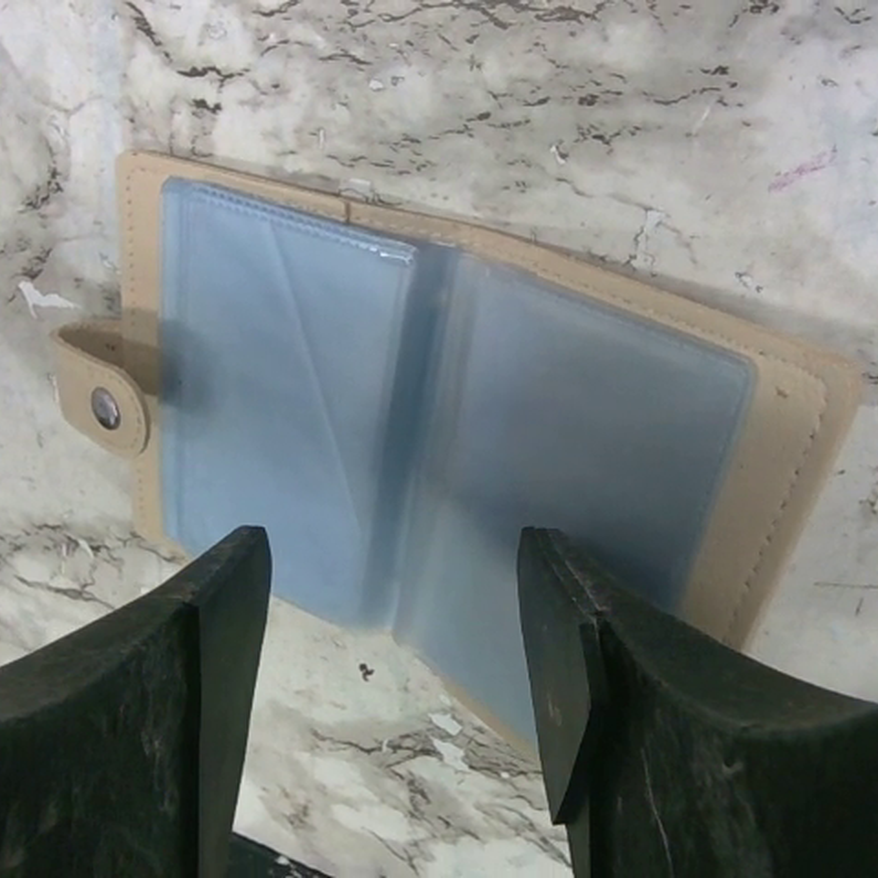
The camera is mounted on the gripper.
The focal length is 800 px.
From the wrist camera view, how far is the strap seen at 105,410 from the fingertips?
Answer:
about 77 millimetres
